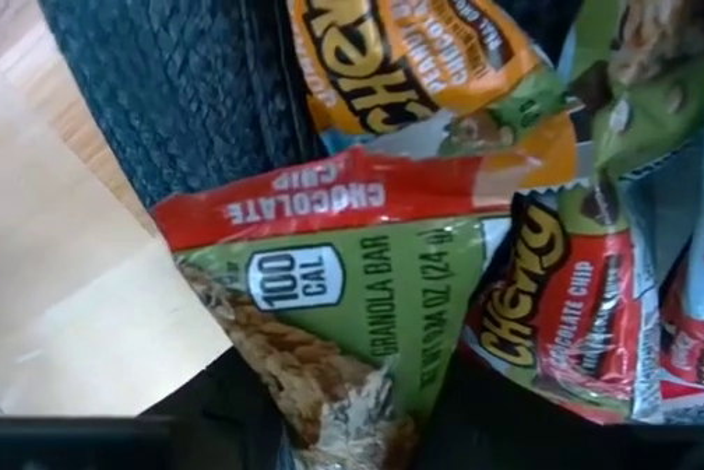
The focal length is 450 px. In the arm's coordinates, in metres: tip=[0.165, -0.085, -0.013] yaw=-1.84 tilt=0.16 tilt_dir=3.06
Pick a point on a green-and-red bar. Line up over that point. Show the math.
Green-and-red bar: at (354, 329)
Going straight down, the gripper lands at: (336, 335)
Offset right in the image ≈ -0.002 m
Offset up in the image ≈ 0.029 m
Image right, in the arm's axes = (cos(yaw), sin(yaw)) = (cos(-1.84), sin(-1.84)) = (-0.266, -0.964)
Image up, in the arm's axes = (-sin(yaw), cos(yaw)) = (0.964, -0.266)
Move = offset right × image right + offset up × image up = -0.002 × (-0.266, -0.964) + 0.029 × (0.964, -0.266) = (0.028, -0.006) m
New position = tip + move = (0.165, -0.085) + (0.028, -0.006) = (0.193, -0.091) m
Length of the move = √(0.028² + (-0.006)²) = 0.029 m
Lined up already (within 0.02 m)? 0.029 ≥ 0.02, so no
